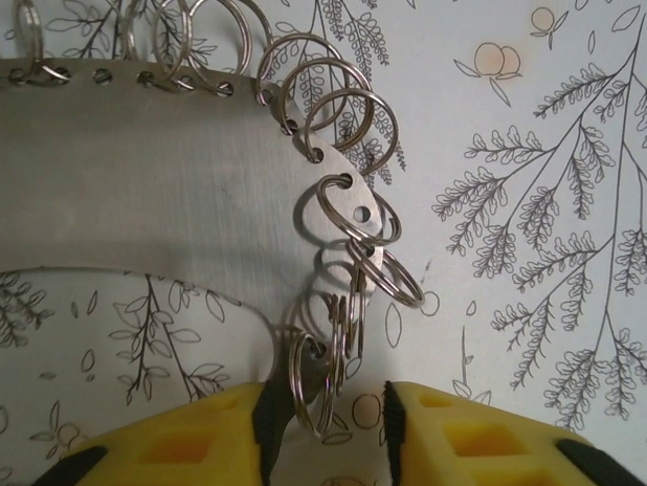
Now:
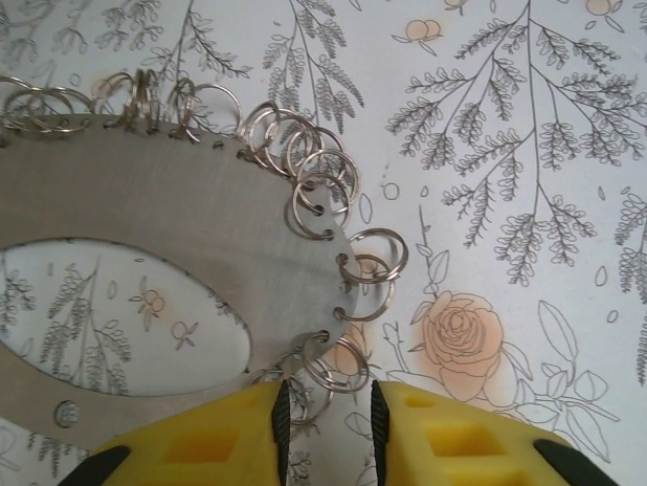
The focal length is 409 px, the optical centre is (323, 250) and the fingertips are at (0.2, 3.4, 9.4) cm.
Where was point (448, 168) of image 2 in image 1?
[505, 278]
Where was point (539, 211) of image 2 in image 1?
[602, 347]
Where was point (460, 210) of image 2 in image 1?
[511, 337]
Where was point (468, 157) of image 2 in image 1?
[531, 266]
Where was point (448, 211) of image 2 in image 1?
[497, 338]
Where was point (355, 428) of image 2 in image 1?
out of view
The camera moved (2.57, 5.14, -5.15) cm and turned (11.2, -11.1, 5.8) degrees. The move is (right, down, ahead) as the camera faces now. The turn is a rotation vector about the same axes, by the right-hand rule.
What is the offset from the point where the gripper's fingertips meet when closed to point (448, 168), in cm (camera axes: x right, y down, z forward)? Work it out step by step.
Same point in image 1: (505, 278)
Lens distortion: small
With the camera's turn undone = (505, 278) rotated by (-11.2, 11.1, -5.8) degrees = (625, 343)
Shift in x = 625 − 448 = 177 px
Pixels from centre = 625 − 323 = 302 px
Depth = (focal length × move right − pixels from centre × move ahead) ÷ shift = (409 × 2.57 − 302 × (-5.15)) ÷ 177 = (1051.13 − (-1555.3)) ÷ 177 = 2606.43 ÷ 177 = 14.7 cm
Right of the camera = (x − centre x) × depth ÷ focal length = (448 − 323) × 14.7 ÷ 409 = 4.5 cm
Down from the camera = (y − centre y) × depth ÷ focal length = (168 − 250) × 14.7 ÷ 409 = -2.9 cm
From the fingertips = (right, down, depth) − fingertips = (4.5, -2.9, 14.7) − (0.2, 3.4, 9.4) = (4.3, -6.3, 5.3) cm
If I closed now, would that point be between the fingertips? no
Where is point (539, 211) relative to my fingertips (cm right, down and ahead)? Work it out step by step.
Same point in image 1: (602, 347)
Lens distortion: small
With the camera's turn undone = (602, 347) rotated by (-11.2, 11.1, -5.8) degrees = (781, 422)
Shift in x = 781 − 539 = 242 px
Pixels from centre = 781 − 323 = 458 px
Depth = (focal length × move right − pixels from centre × move ahead) ÷ shift = (409 × 2.57 − 458 × (-5.15)) ÷ 242 = (1051.13 − (-2358.7)) ÷ 242 = 3409.83 ÷ 242 = 14.1 cm
Right of the camera = (x − centre x) × depth ÷ focal length = (539 − 323) × 14.1 ÷ 409 = 7.4 cm
Down from the camera = (y − centre y) × depth ÷ focal length = (211 − 250) × 14.1 ÷ 409 = -1.3 cm
From the fingertips = (right, down, depth) − fingertips = (7.4, -1.3, 14.1) − (0.2, 3.4, 9.4) = (7.2, -4.7, 4.7) cm
If I closed now, would that point be between the fingertips? no
